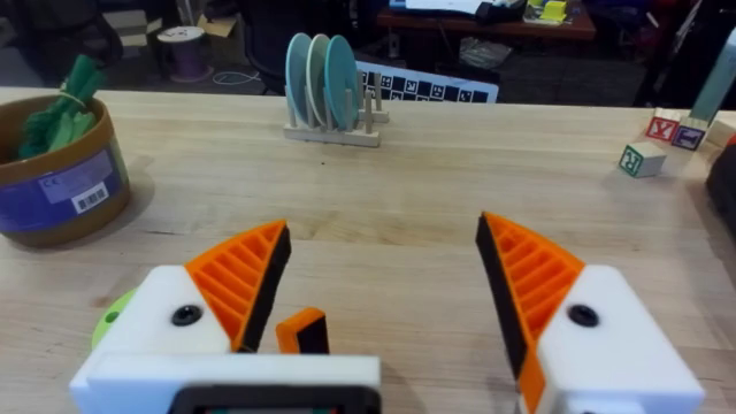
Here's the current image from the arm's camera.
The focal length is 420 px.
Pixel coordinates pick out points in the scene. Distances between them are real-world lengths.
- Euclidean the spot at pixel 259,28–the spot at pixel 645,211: 1583 mm
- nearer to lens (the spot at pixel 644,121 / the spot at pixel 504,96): The spot at pixel 644,121
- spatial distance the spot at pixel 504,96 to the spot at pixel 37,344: 2719 mm
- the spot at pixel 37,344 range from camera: 320 mm
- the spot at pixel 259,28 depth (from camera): 1661 mm
